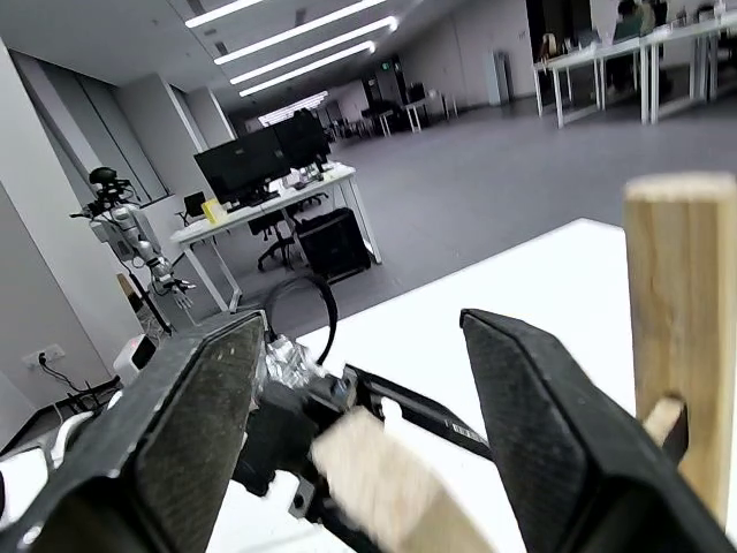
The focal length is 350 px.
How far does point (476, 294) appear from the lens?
57.2cm

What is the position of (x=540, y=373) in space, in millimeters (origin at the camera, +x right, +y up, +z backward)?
(32, -14, -63)

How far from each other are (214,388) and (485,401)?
6.4 cm

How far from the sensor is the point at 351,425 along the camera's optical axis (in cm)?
18.2

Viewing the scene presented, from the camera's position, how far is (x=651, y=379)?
6.05 inches

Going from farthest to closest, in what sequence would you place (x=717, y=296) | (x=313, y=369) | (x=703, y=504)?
(x=313, y=369) > (x=717, y=296) > (x=703, y=504)

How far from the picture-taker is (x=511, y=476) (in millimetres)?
74

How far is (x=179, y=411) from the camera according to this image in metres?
0.061

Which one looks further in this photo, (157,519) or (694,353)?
(694,353)

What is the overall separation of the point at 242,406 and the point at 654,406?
17.5 centimetres

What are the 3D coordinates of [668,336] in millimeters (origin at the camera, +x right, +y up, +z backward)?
(122, -16, -141)

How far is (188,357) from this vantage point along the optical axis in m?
0.068

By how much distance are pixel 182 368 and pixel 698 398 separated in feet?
0.619

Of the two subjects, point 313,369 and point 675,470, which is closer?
point 675,470

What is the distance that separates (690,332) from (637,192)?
58 millimetres

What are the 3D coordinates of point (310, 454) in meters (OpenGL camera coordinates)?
(-0.029, -0.082, -0.184)

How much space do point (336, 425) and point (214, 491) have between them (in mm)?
115

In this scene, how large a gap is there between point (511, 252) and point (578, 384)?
0.640 metres

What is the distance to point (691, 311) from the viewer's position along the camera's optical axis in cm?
13.1

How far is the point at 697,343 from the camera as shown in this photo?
13.4 centimetres

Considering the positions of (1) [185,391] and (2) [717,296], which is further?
(2) [717,296]

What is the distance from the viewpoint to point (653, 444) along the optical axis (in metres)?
0.052

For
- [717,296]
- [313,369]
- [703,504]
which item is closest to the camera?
[703,504]
